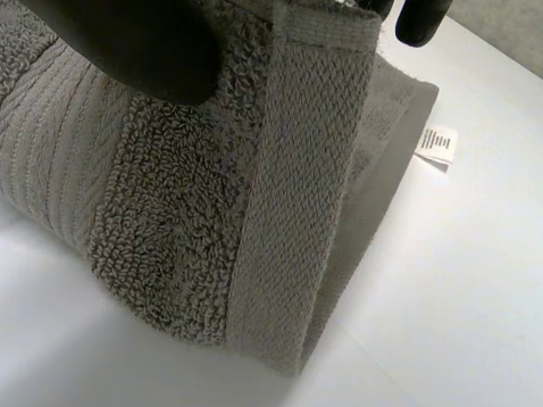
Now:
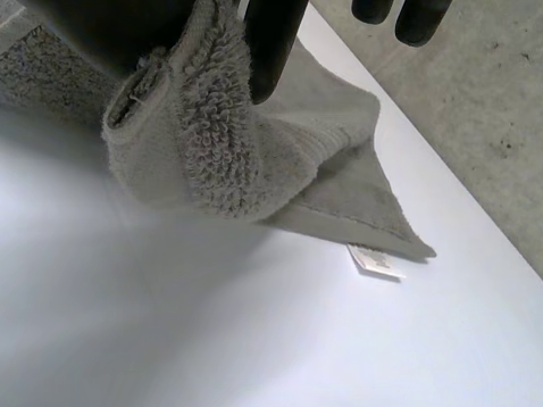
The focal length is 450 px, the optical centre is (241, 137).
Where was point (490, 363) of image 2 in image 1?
[482, 132]
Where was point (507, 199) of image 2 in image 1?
[477, 5]
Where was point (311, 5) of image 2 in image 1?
out of view
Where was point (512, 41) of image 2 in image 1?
out of view
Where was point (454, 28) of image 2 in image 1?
out of view
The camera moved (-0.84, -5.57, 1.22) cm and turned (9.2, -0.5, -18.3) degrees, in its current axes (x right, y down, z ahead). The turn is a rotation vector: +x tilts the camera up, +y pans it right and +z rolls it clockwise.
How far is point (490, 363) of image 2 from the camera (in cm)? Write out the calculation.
In image 1: (482, 132)
Lens distortion: small
Without the rotation = (482, 132) rotated by (-9.2, 0.5, 18.3) degrees = (471, 283)
Disparity in y = 283 - 363 = -80 px
Pixels from centre = 283 - 137 = 146 px
Depth = (focal length * move down - pixels from centre * move ahead) / disparity = (450 * (-5.57) - 146 * 1.22) / (-80) = (-2506.5 - 178.12) / (-80) = -2684.62 / (-80) = 33.6 cm
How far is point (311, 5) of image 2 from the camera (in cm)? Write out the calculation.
In image 1: out of view, so can't triangulate
Depth ~ 79.4 cm
